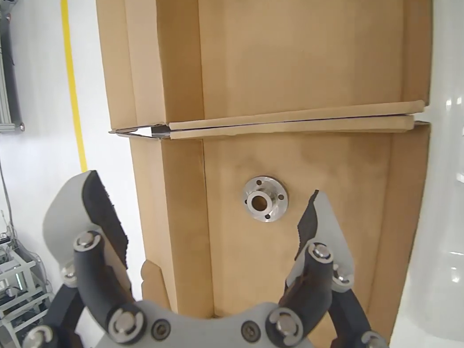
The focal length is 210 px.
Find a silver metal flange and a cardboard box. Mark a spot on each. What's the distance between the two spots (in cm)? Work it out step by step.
Silver metal flange: at (264, 196), depth: about 23.4 cm
Cardboard box: at (207, 32), depth: about 25.4 cm
Gap in the image plane: about 20.9 cm
Depth gap = 25.4 - 23.4 = 2.0 cm
Total distance = sqrt(gap in the image plane^2 + depth gap^2) = sqrt(20.9^2 + 2.0^2) = 21.0 cm
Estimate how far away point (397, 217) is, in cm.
16.0
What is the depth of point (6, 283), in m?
2.769
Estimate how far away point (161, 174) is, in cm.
26.6
